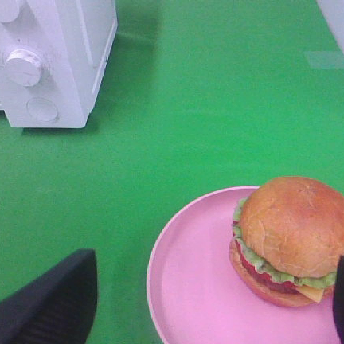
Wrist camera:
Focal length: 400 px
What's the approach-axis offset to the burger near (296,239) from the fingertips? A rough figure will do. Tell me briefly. 7 in forward.
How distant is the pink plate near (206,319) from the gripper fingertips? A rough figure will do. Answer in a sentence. The fingertips are 10 in from the pink plate near (206,319).
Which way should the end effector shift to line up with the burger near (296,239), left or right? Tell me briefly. Right, no doubt.
